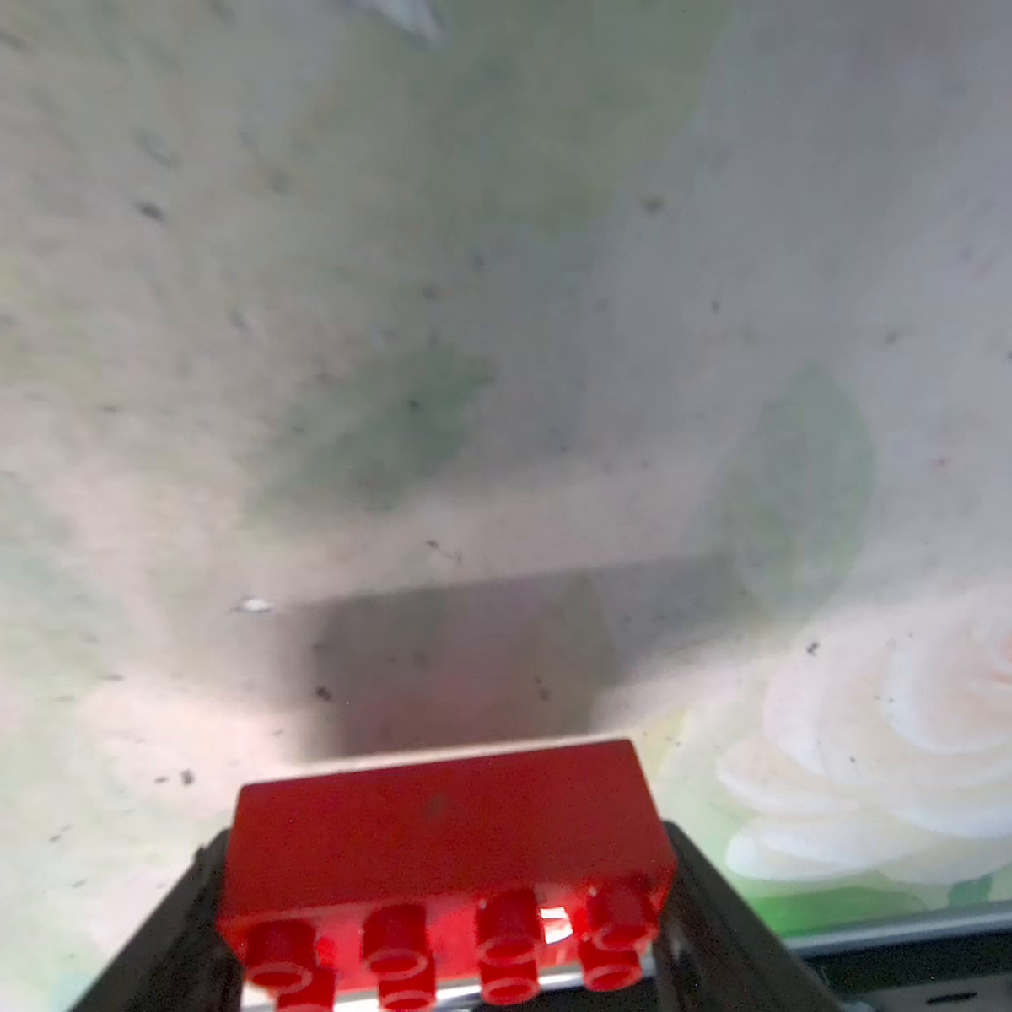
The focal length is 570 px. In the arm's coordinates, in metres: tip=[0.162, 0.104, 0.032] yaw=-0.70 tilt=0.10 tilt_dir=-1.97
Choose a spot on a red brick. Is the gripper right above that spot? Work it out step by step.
Red brick: pixel (439, 815)
Where the gripper would land: (438, 848)
Error right in the image ≈ -0.001 m
Error up in the image ≈ 0.018 m
Image right, in the arm's axes = (cos(yaw), sin(yaw)) = (cos(-0.70), sin(-0.70)) = (0.765, -0.644)
Image up, in the arm's axes = (-sin(yaw), cos(yaw)) = (0.644, 0.765)
Move = error right · image right + error up · image up = -0.001 · (0.765, -0.644) + 0.018 · (0.644, 0.765) = (0.011, 0.014) m
Goal = tip + move = (0.162, 0.104) + (0.011, 0.014) = (0.173, 0.118) m
Distance to move = √(0.011² + 0.014²) = 0.018 m
Lined up (within 0.02 m)? 0.018 < 0.02, so yes
